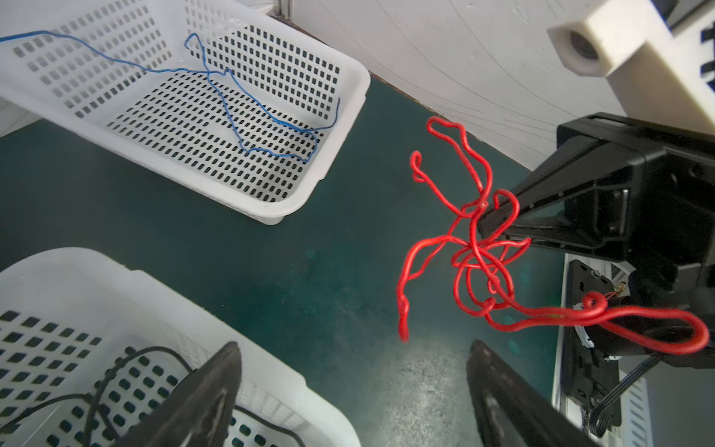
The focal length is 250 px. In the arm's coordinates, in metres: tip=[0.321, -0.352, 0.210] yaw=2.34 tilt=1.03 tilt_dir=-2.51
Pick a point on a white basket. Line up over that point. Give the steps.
White basket: at (80, 308)
Where the gripper would land: (309, 374)
Gap right in the image ≈ -0.186 m
Gap up in the image ≈ 0.042 m
Image right, in the arm's axes = (cos(yaw), sin(yaw)) = (cos(2.34), sin(2.34)) = (-0.696, 0.718)
Image up, in the arm's axes = (-sin(yaw), cos(yaw)) = (-0.718, -0.696)
Move = gap right × image right + gap up × image up = -0.186 × (-0.696, 0.718) + 0.042 × (-0.718, -0.696) = (0.099, -0.163) m
Goal = tip + move = (0.321, -0.352) + (0.099, -0.163) = (0.420, -0.515) m
Distance to move = √(0.099² + (-0.163)²) = 0.191 m
Lined up already (within 0.02 m)? 0.191 ≥ 0.02, so no
